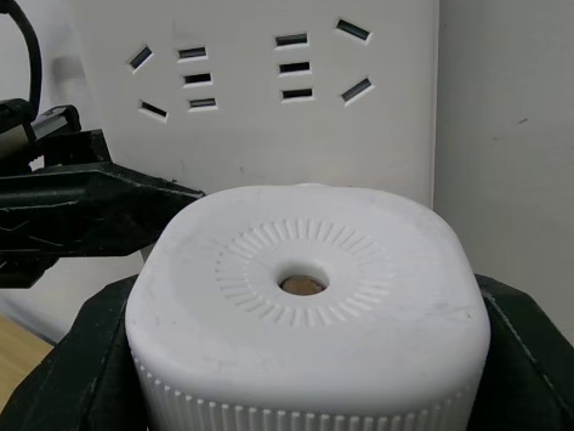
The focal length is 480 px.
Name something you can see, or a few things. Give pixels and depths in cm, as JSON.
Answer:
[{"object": "mosquito repellent heater", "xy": [306, 330], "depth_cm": 6.7}]

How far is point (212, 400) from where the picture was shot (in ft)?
0.200

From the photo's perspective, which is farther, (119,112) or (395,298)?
(119,112)

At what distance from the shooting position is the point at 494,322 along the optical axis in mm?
77

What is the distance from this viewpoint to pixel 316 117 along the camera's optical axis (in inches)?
4.48

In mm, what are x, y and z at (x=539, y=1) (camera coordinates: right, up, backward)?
(63, 53, -123)

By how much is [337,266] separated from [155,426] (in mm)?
39

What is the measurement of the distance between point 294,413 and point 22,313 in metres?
0.544

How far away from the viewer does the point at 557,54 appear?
128mm

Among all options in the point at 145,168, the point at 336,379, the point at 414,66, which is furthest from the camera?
the point at 145,168

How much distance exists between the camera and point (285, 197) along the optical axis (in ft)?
0.317

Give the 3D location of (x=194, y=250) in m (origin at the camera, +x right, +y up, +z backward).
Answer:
(-0.016, -0.006, -0.082)

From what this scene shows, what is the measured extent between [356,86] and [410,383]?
7.0 cm

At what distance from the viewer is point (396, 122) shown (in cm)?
11.3

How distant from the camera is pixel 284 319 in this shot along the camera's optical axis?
0.069m

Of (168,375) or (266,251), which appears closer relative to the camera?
(168,375)

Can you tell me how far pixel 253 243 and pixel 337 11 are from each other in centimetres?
5.3

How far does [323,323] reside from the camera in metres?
0.069
